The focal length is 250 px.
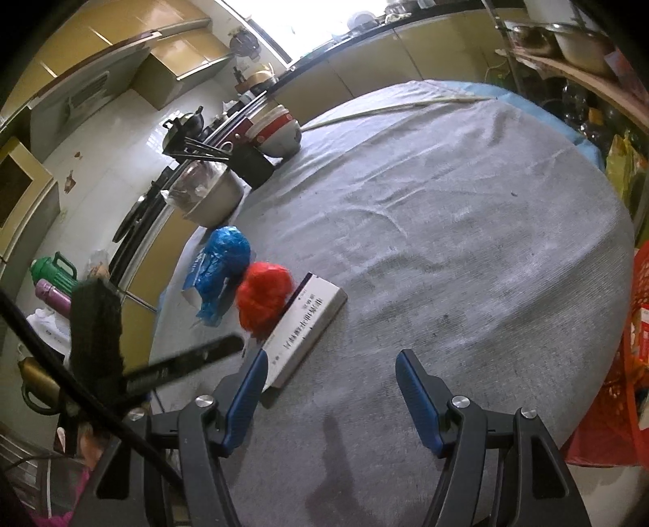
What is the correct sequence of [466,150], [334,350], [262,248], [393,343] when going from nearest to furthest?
[393,343] → [334,350] → [466,150] → [262,248]

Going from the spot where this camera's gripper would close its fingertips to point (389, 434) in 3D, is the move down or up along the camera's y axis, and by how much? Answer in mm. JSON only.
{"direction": "down", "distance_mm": 59}

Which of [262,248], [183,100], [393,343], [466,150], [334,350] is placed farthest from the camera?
[183,100]

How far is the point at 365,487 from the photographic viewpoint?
0.400ft

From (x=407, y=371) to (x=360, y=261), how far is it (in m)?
0.142

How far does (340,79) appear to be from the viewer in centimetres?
105.9

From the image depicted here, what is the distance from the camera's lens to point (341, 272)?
0.234 metres

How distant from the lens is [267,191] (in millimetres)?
468

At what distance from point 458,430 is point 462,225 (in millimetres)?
168

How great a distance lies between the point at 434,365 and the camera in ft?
0.470

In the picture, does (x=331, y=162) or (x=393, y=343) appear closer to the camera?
(x=393, y=343)

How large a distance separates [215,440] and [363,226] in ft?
0.745

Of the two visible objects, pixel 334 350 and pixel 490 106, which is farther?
pixel 490 106

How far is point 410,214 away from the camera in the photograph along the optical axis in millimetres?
220

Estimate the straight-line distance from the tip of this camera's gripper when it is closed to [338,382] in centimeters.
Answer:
6.0

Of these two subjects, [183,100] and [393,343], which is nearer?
[393,343]

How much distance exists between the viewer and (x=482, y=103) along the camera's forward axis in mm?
233

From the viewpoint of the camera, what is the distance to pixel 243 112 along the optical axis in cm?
101.8

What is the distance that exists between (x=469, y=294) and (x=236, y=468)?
0.834 feet

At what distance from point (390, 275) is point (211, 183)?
0.478m

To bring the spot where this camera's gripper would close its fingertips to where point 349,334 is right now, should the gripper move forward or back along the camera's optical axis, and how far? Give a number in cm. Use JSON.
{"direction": "forward", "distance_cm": 6.5}

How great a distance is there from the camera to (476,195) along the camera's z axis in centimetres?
18.4

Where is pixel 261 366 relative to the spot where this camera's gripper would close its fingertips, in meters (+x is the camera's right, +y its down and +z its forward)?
(-0.032, 0.001, -0.021)

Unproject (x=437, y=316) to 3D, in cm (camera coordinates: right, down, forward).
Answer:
(7.6, 2.1, 15.8)

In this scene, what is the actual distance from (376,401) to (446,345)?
0.059 m

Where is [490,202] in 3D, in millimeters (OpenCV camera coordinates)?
(140, -71, 172)

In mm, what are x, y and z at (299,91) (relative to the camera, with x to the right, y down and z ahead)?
(-170, -1178, 1167)
